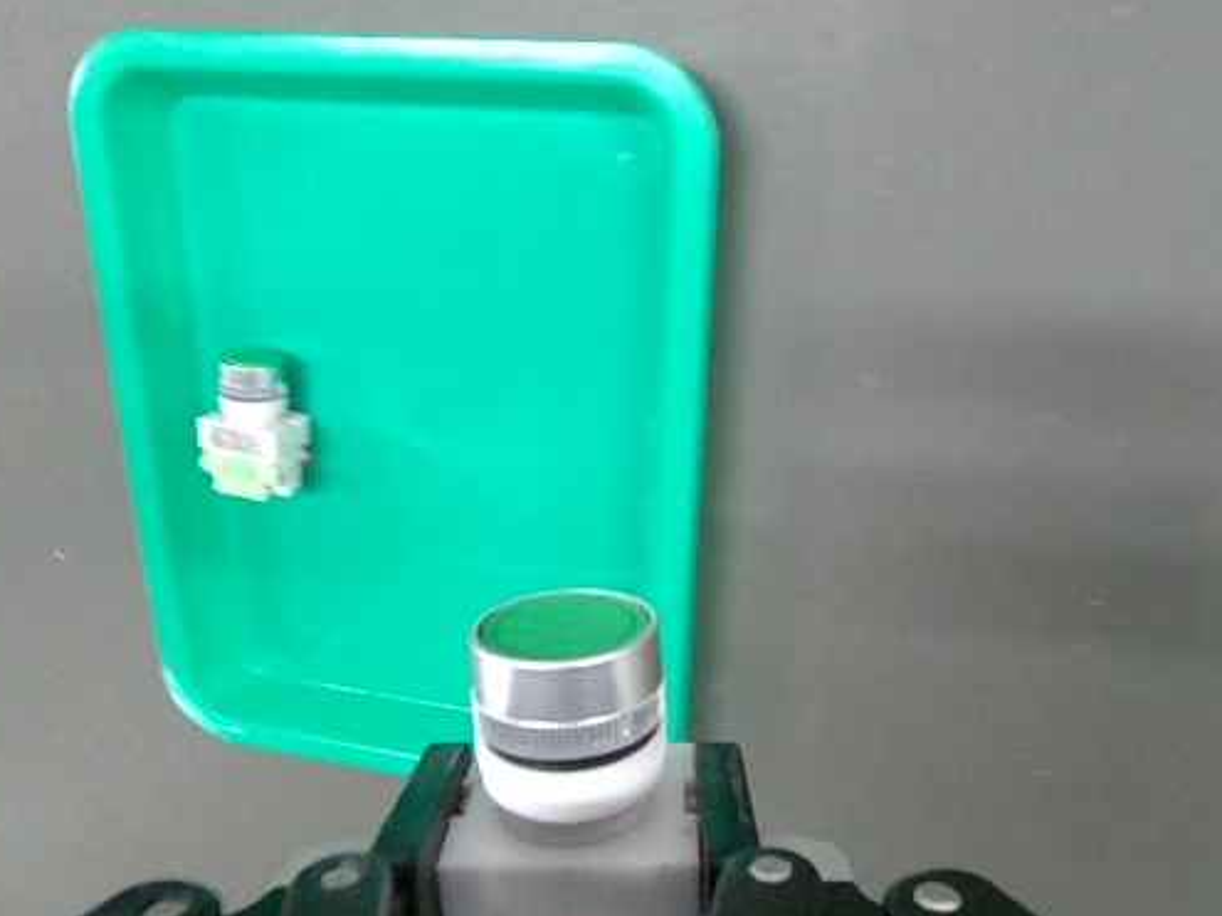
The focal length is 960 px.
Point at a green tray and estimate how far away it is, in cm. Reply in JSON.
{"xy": [465, 225], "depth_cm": 39.5}
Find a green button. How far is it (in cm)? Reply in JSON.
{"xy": [569, 625], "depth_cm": 13.5}
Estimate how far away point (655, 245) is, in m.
0.380
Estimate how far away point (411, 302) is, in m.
0.413
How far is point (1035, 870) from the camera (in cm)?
44.3
